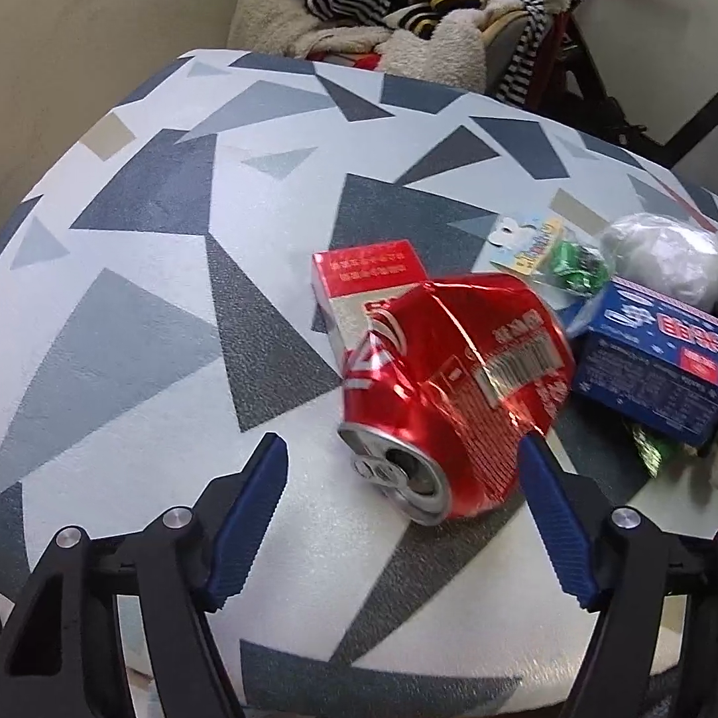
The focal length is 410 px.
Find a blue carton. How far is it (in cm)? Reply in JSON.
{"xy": [654, 360], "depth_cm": 16.2}
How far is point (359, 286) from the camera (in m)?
0.199
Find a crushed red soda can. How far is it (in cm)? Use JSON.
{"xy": [463, 363], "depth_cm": 16.3}
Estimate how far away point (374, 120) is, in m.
0.356
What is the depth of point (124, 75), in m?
0.626
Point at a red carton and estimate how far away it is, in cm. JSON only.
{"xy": [356, 280], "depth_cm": 20.1}
